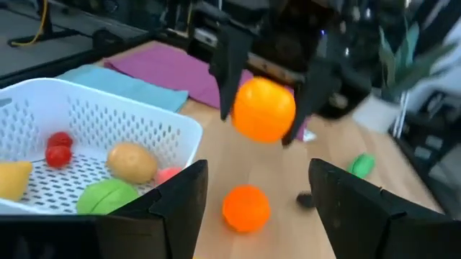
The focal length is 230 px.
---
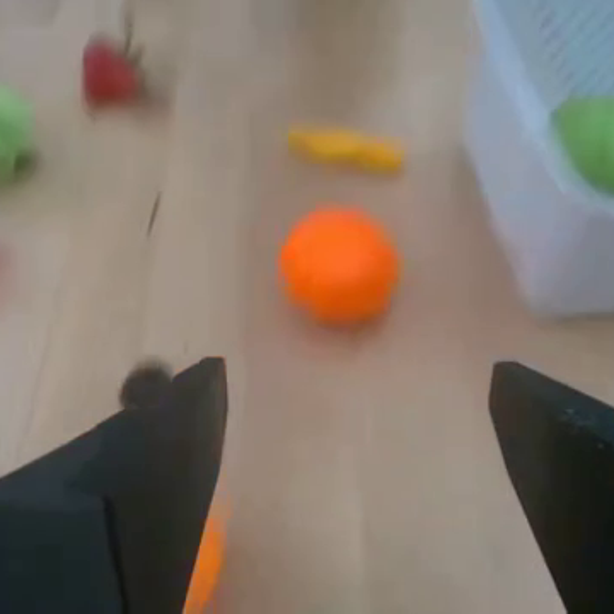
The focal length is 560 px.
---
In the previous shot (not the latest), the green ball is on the left.
